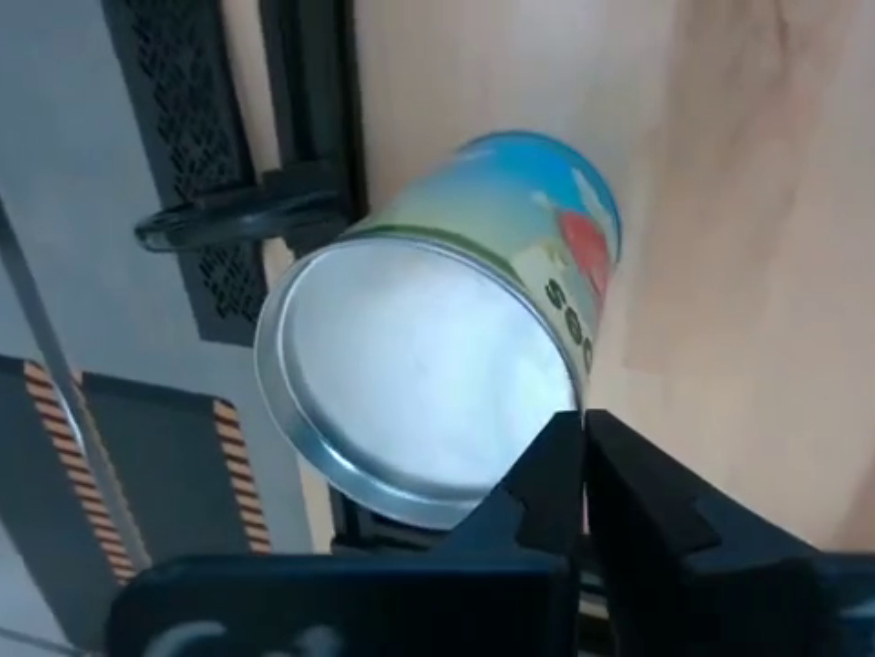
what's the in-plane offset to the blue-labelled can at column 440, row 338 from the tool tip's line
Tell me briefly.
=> 27 mm to the left and 16 mm up, roughly.
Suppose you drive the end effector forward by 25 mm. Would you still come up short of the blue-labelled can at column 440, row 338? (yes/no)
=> No.
